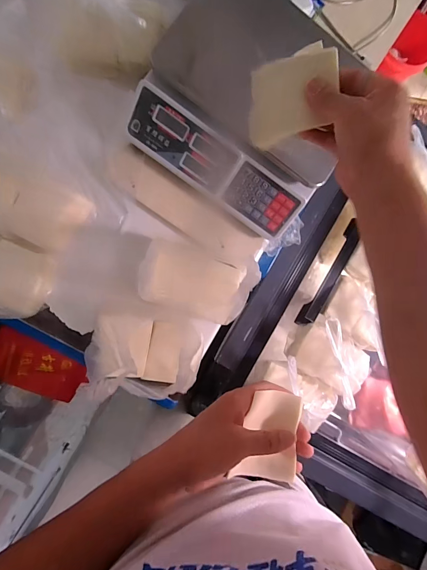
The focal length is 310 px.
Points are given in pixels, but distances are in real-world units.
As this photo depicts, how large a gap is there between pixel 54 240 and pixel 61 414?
43.88 inches

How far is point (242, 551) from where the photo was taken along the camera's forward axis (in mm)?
289

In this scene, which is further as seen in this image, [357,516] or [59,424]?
[59,424]

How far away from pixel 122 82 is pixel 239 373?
595 mm

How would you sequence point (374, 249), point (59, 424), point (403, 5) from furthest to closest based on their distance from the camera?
point (59, 424), point (403, 5), point (374, 249)

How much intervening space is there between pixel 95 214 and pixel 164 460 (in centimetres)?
41.8

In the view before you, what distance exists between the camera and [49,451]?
140.1cm

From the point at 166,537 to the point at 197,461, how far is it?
8.5 cm

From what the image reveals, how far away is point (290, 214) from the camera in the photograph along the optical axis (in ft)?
1.703

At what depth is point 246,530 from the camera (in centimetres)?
31.2

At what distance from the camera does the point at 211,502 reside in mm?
348

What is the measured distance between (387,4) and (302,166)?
1.490 feet

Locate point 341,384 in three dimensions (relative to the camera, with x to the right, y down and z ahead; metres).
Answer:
(0.260, 0.201, 0.609)

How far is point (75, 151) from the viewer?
0.536m

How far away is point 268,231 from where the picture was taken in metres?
0.541

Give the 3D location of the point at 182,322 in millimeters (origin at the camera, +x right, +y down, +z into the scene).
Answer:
(-53, 64, 534)

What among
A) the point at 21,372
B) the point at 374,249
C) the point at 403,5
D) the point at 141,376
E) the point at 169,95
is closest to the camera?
the point at 374,249

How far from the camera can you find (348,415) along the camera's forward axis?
0.934 m

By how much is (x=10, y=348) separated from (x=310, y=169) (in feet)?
3.924

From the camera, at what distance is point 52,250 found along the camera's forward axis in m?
0.529

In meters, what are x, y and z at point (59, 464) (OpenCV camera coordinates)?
(-0.513, 0.600, 1.060)

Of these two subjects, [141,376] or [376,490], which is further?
[376,490]
